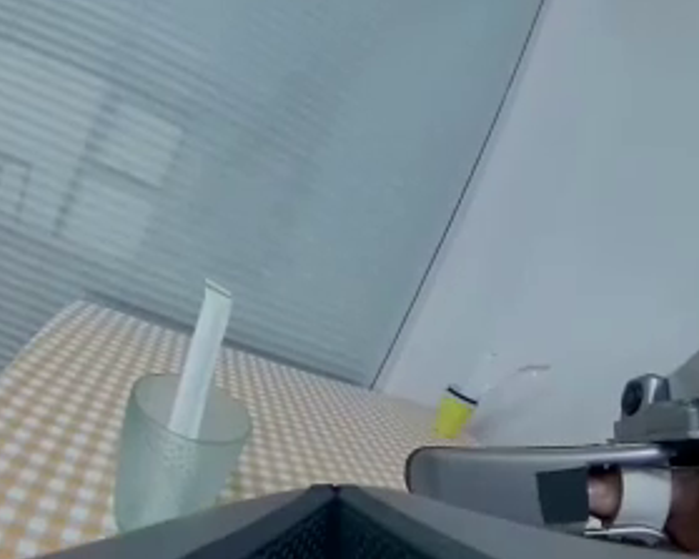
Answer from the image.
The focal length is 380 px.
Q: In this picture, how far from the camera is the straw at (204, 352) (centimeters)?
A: About 24.3 cm.
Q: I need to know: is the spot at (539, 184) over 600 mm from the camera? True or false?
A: True.
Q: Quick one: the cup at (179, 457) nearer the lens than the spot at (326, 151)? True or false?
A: True.
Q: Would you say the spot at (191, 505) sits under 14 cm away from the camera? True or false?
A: False.
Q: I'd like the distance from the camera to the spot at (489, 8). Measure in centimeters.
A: It's roughly 75.0 cm from the lens.
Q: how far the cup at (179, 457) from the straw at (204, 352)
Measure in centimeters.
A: Looks like 7.8 cm.
